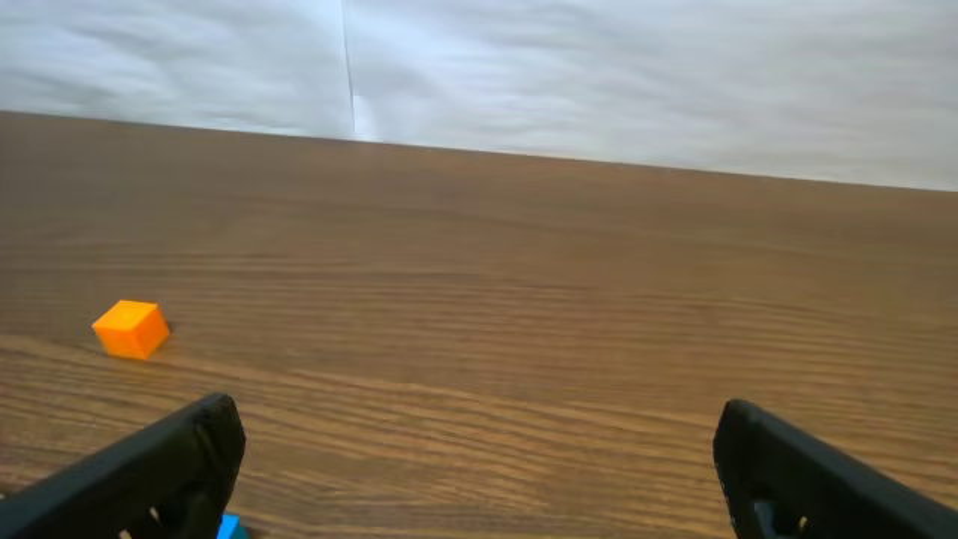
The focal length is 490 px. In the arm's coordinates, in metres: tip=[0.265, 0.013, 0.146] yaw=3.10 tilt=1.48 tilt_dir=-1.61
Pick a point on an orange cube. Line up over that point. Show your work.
Orange cube: at (130, 328)
Spot straight below the gripper: below the picture
Gap right in the picture: about -0.216 m
Gap up in the picture: about 0.165 m
Picture right, in the arm's axes = (cos(yaw), sin(yaw)) = (cos(3.10), sin(3.10)) = (-0.999, 0.042)
Picture up, in the arm's axes = (-sin(yaw), cos(yaw)) = (-0.042, -0.999)
Move = gap right * picture right + gap up * picture up = -0.216 * (-0.999, 0.042) + 0.165 * (-0.042, -0.999) = (0.209, -0.174) m
Target = tip + move = (0.265, 0.013) + (0.209, -0.174) = (0.474, -0.161) m
Length of the move = sqrt(0.209^2 + (-0.174)^2) = 0.272 m
Already lined up (within 0.02 m)? 0.272 >= 0.02, so no
